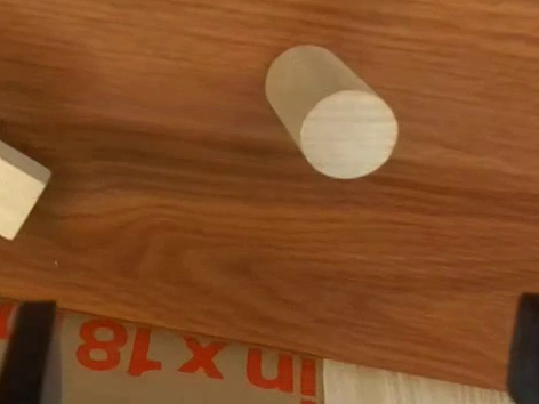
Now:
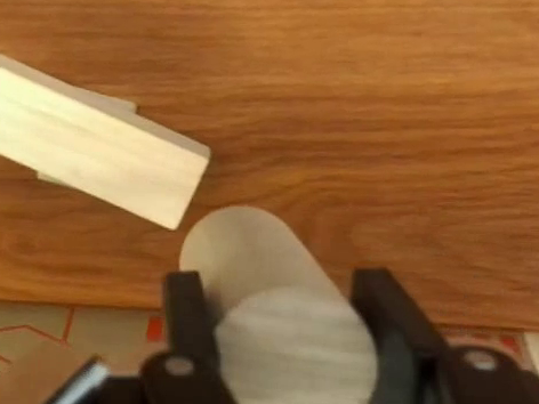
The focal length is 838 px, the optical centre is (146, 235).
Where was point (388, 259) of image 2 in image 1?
[210, 282]
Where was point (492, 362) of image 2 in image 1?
on the gripper
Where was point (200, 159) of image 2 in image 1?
[39, 183]
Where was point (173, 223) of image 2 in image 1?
[10, 234]
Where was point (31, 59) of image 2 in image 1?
out of view
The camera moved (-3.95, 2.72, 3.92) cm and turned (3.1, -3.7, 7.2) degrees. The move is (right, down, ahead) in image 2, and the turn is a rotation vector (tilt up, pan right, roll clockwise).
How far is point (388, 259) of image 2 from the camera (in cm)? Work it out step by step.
Same point in image 1: (210, 282)
Lens distortion: small
Without the rotation = (210, 282) rotated by (-3.1, 3.7, -7.2) degrees = (273, 316)
Shift in x = 273 - 388 = -115 px
Pixels from centre = 273 - 146 = 127 px
Depth = (focal length × move right - pixels from centre × move ahead) / shift = (838 × (-3.95) - 127 × 3.92) / (-115) = (-3310.1 - 497.84) / (-115) = -3807.94 / (-115) = 33.1 cm
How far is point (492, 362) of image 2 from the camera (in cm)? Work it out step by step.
Same point in image 1: it moves with the camera, so can't triangulate
Depth by eye ≈ 12.8 cm
